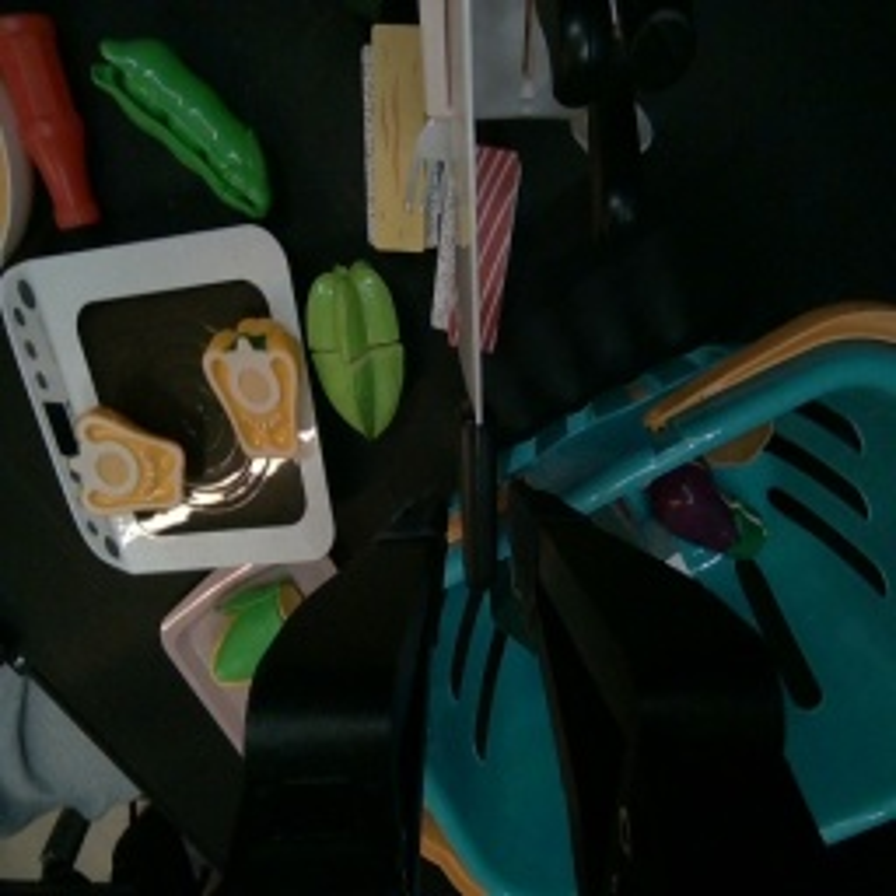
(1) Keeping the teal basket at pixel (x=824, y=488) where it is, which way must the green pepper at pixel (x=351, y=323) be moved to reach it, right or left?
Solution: right
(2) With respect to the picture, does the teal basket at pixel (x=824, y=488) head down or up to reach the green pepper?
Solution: up
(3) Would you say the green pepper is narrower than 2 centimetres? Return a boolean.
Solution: false
